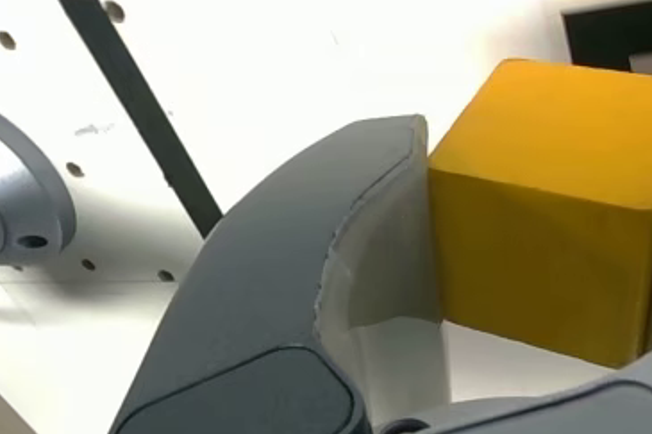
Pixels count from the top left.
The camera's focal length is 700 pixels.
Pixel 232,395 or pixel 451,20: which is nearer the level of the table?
pixel 451,20
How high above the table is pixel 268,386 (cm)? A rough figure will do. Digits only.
17
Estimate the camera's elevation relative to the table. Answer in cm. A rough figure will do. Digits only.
21
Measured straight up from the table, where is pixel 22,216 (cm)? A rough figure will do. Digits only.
2
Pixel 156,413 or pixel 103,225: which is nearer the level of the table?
pixel 103,225
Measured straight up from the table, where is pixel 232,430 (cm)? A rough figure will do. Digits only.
17
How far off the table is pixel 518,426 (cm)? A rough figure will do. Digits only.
17
